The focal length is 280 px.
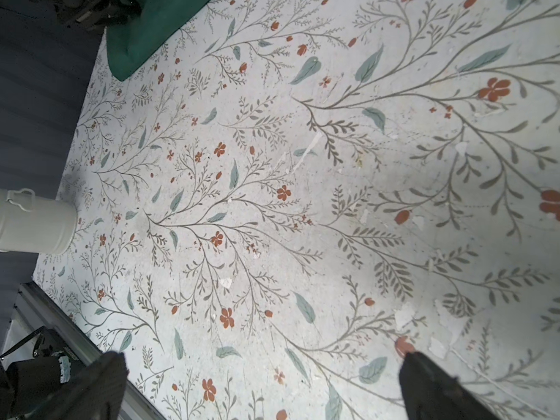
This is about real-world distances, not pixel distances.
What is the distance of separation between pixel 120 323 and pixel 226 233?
203mm

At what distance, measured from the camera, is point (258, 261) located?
10.36 inches

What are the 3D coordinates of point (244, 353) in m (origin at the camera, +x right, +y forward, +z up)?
(-0.033, 0.253, -0.119)

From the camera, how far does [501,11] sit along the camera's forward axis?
19.6 centimetres

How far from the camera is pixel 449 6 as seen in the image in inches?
8.45

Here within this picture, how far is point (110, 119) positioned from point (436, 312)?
549 mm

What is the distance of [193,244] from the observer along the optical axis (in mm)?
314

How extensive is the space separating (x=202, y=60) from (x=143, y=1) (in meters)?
0.192

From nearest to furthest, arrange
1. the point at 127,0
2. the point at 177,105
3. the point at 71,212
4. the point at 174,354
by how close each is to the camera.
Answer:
1. the point at 174,354
2. the point at 177,105
3. the point at 127,0
4. the point at 71,212

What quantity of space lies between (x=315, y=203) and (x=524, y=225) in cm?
13.2

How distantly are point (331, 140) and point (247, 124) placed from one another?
103 millimetres

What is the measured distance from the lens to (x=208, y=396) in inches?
10.40

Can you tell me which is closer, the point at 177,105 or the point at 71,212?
the point at 177,105

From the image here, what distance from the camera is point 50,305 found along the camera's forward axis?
0.486 meters

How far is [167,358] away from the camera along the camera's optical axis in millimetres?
302

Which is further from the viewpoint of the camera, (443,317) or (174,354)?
(174,354)

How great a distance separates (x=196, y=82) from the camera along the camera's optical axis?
0.370 meters

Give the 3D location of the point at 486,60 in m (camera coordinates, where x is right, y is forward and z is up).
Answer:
(0.136, 0.196, 0.093)

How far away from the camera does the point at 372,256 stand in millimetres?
211

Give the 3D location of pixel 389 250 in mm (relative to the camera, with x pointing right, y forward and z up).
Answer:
(76, 206, -26)

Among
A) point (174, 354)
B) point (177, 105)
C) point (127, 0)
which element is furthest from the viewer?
point (127, 0)

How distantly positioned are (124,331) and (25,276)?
43.2cm

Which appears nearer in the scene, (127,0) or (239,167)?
(239,167)
